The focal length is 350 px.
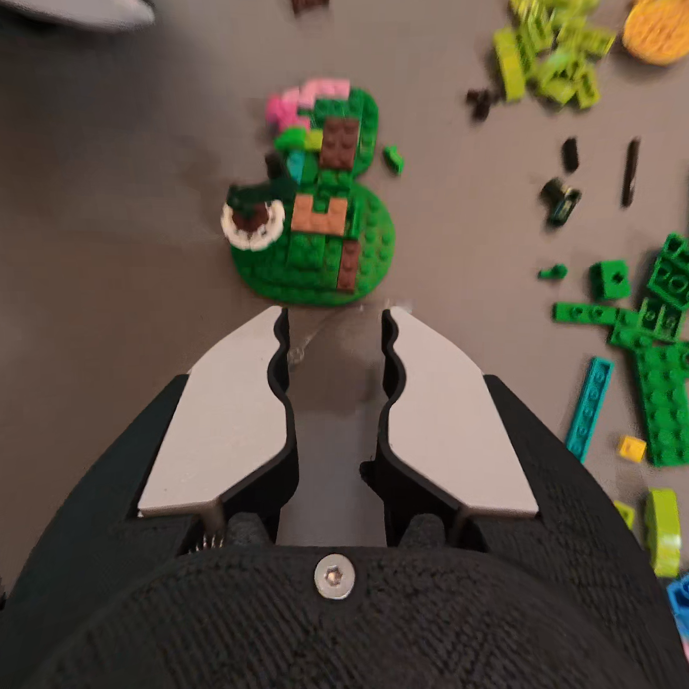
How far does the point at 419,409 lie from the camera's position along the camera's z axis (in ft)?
0.28

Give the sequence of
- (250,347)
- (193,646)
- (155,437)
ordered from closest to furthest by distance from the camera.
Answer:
1. (193,646)
2. (155,437)
3. (250,347)

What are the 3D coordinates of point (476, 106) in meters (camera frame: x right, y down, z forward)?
(0.063, -0.114, 0.165)

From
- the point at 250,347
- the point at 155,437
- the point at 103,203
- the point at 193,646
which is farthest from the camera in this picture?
the point at 103,203

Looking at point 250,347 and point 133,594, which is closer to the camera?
point 133,594

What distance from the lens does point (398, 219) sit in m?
0.17

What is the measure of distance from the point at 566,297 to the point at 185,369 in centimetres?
18.0

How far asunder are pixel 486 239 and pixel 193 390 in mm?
143

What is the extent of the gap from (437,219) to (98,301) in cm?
17.4

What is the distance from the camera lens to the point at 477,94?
166 mm

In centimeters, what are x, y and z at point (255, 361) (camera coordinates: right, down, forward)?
(-2.5, 0.5, 9.7)

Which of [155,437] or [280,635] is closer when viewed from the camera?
[280,635]

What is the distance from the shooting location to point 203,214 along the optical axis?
17.6 cm

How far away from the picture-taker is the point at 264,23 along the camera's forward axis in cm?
18.5

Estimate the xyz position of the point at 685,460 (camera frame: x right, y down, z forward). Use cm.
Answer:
(13.5, 4.6, 14.3)

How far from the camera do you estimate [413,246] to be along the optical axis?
0.17 meters

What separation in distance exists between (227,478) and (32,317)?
182 mm

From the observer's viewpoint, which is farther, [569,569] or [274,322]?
[274,322]

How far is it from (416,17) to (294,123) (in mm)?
91

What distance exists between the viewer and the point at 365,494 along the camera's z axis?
0.516 ft

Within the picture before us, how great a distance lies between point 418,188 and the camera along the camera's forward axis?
0.17 meters

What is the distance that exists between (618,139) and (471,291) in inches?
3.92

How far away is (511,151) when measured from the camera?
6.56 inches
